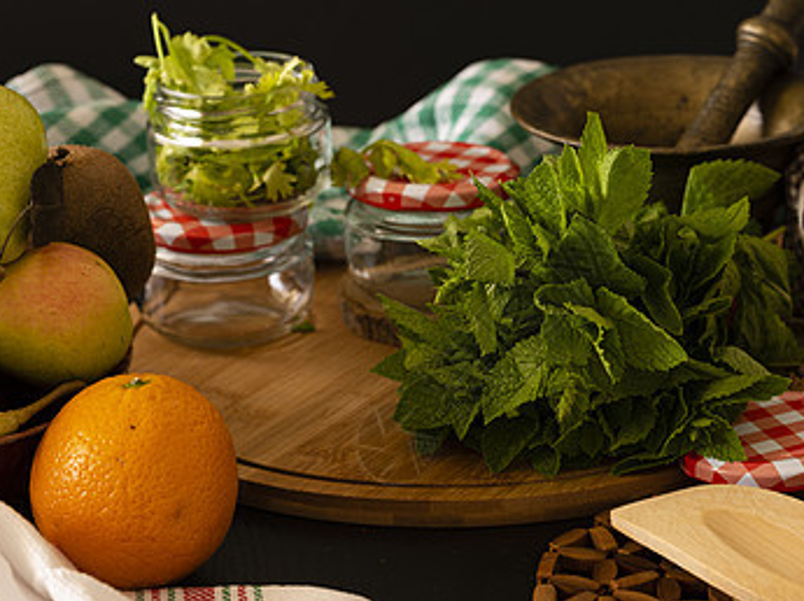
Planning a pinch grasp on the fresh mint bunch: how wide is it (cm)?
17.3 centimetres
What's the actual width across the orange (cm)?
7.8 centimetres
